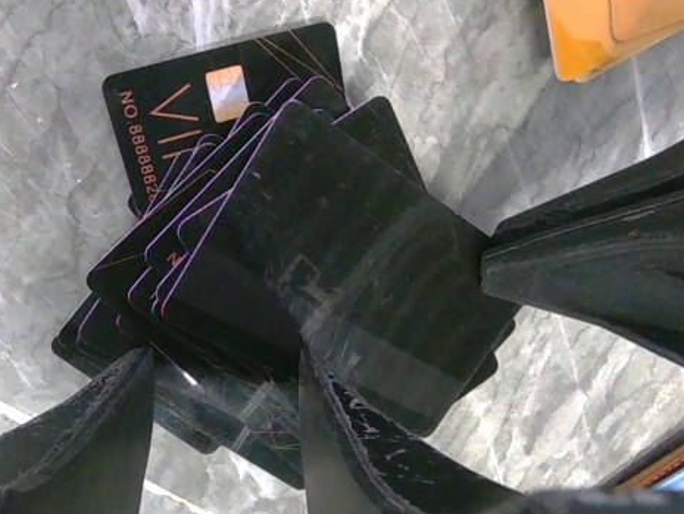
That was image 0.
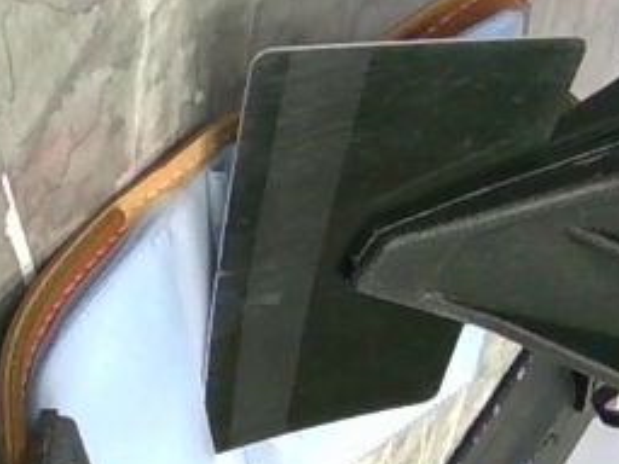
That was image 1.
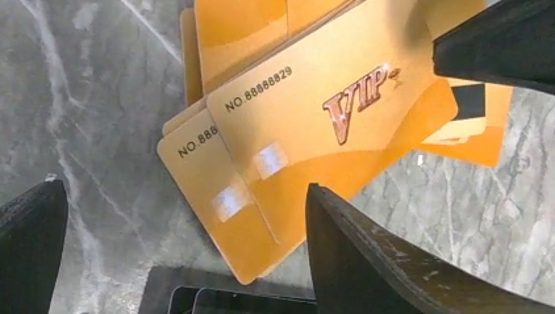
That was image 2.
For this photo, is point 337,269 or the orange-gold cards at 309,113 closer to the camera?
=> Point 337,269 is the nearer one.
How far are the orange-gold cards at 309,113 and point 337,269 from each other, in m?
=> Looks like 0.075 m.
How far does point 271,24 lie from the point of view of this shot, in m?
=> Its depth is about 0.177 m.
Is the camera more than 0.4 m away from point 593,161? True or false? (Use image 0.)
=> false
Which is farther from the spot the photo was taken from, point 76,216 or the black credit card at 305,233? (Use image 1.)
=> I'd go with the black credit card at 305,233.
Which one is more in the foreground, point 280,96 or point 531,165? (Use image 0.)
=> Should be point 280,96.
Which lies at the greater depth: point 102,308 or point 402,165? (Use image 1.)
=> Point 402,165 is farther.
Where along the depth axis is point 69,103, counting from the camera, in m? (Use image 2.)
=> Approximately 0.156 m.
